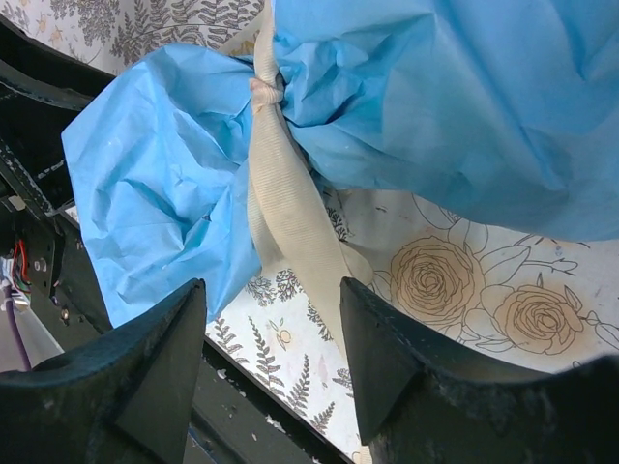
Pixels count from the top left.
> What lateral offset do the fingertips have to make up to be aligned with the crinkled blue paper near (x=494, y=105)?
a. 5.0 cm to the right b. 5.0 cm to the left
a. 5.0 cm to the right
